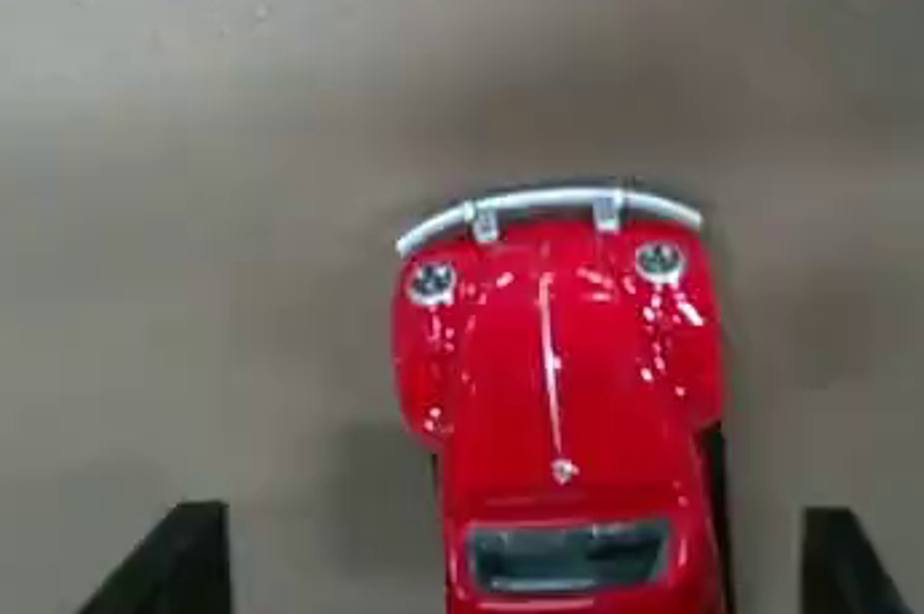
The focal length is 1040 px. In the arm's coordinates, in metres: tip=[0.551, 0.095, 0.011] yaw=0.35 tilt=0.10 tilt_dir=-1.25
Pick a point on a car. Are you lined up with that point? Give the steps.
Car: at (556, 311)
Where the gripper would land: (521, 526)
Error right in the image ~ 0.006 m
Error up in the image ~ 0.038 m
Image right, in the arm's axes = (cos(yaw), sin(yaw)) = (cos(0.35), sin(0.35)) = (0.939, 0.343)
Image up, in the arm's axes = (-sin(yaw), cos(yaw)) = (-0.343, 0.939)
Move = error right * image right + error up * image up = 0.006 * (0.939, 0.343) + 0.038 * (-0.343, 0.939) = (-0.007, 0.038) m
Goal = tip + move = (0.551, 0.095) + (-0.007, 0.038) = (0.544, 0.133) m
Distance to move = sqrt((-0.007)**2 + 0.038**2) = 0.039 m
Lined up (within 0.02 m)? 0.039 >= 0.02, so no
